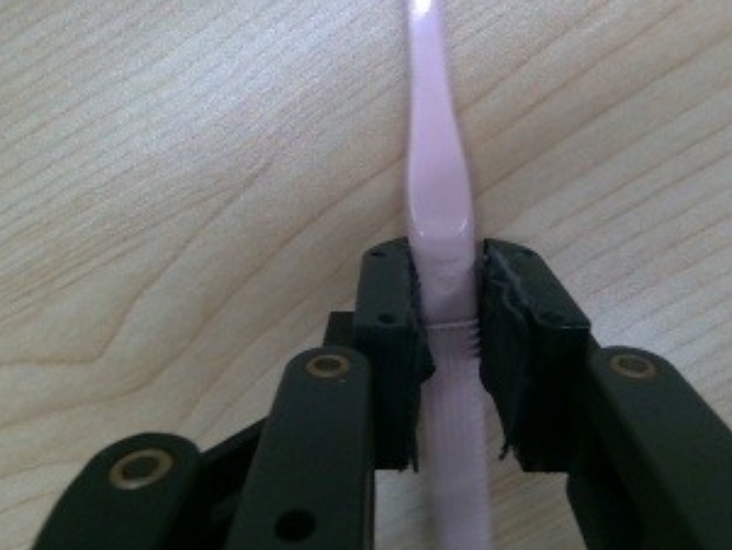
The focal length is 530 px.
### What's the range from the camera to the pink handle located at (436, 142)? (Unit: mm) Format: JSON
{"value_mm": 95}

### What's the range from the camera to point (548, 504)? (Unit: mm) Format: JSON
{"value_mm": 120}

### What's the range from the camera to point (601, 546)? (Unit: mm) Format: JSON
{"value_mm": 67}

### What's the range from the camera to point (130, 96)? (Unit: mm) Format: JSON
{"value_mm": 101}

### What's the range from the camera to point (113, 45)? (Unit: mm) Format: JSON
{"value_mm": 99}

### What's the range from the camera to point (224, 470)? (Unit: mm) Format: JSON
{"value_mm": 67}

